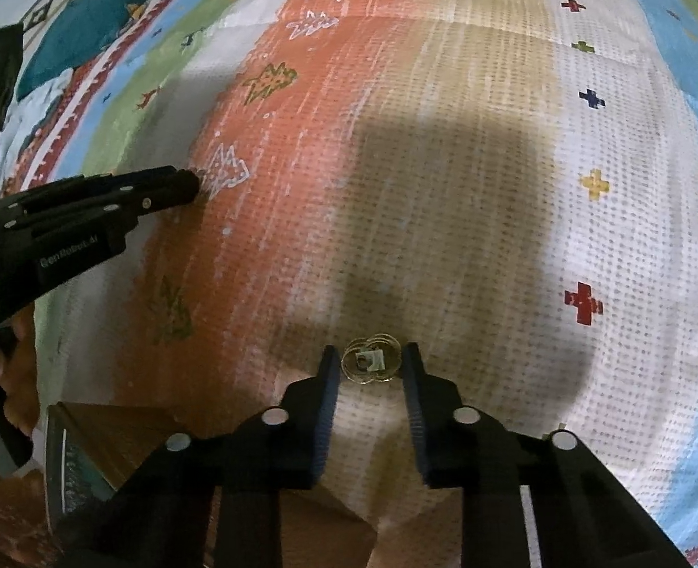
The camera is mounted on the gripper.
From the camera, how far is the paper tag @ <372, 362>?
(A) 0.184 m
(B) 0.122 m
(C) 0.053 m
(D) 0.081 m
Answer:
B
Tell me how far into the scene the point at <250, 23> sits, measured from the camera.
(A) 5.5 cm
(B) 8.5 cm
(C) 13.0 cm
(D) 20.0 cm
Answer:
D
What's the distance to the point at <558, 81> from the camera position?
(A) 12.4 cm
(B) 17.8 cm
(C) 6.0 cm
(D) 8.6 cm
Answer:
A
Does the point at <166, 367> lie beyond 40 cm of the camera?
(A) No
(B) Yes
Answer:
A
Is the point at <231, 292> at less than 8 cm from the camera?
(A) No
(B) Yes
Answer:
A
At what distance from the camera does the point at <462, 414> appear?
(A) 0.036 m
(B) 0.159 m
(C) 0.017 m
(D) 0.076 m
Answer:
D
